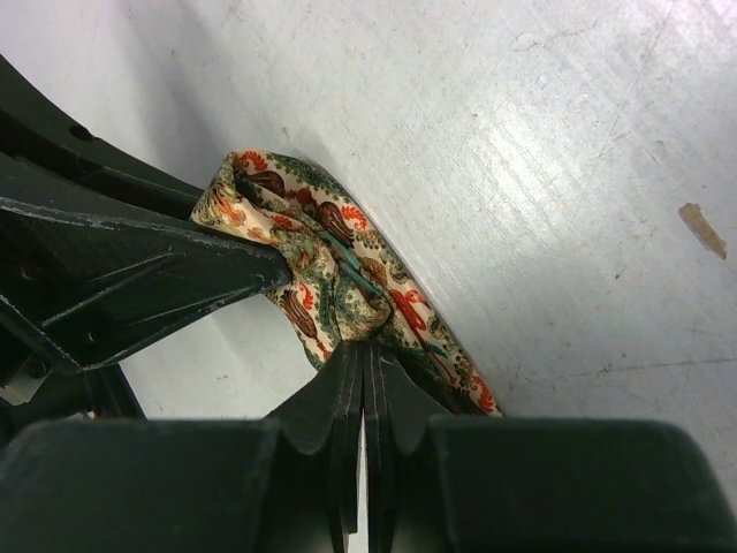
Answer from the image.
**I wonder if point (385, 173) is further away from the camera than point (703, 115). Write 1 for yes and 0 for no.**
1

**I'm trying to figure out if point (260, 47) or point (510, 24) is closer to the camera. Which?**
point (510, 24)

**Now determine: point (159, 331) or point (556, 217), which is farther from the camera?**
point (159, 331)

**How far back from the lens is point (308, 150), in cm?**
15.3

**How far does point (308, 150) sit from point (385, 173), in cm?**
3.3

